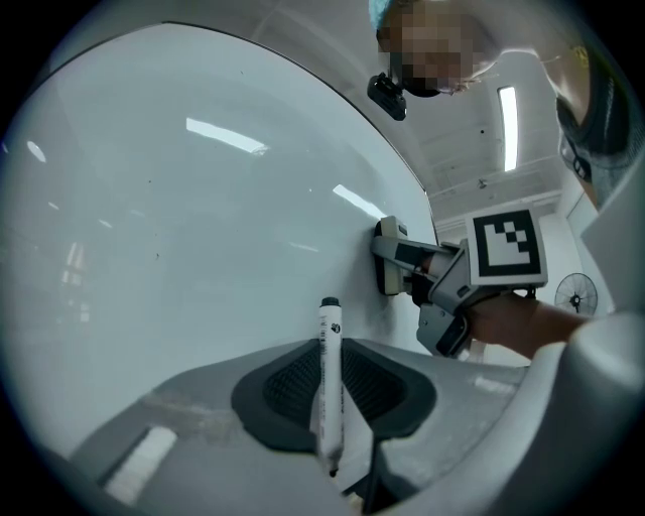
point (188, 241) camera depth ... 3.2 inches
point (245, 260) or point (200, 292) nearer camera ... Point (200, 292)
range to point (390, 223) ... 8.1 inches
